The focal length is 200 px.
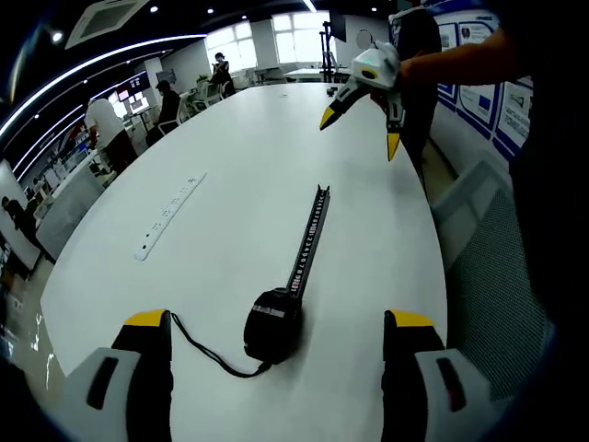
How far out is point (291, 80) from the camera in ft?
8.599

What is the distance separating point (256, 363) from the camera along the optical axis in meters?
0.202

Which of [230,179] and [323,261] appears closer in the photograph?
[323,261]

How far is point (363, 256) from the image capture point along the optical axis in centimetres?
29.0

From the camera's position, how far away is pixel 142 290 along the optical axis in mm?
282

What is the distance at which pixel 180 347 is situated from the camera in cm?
21.6

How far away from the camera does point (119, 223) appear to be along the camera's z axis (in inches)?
16.81

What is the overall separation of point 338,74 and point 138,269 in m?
2.458

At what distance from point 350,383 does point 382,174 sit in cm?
44.0

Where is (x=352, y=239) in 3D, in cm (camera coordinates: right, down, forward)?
(11.4, 2.6, 31.4)

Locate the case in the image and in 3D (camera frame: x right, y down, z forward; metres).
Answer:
(271, 326), at (-0.013, 0.095, 0.163)

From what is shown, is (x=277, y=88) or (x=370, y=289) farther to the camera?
(x=277, y=88)

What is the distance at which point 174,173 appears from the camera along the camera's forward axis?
552 millimetres

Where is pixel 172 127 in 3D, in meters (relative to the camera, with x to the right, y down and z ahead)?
(-1.723, -1.484, 2.325)

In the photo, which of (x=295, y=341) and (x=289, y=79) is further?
(x=289, y=79)

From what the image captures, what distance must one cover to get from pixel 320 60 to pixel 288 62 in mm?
893

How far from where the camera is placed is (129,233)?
15.40 inches

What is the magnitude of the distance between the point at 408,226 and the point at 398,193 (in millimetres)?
96
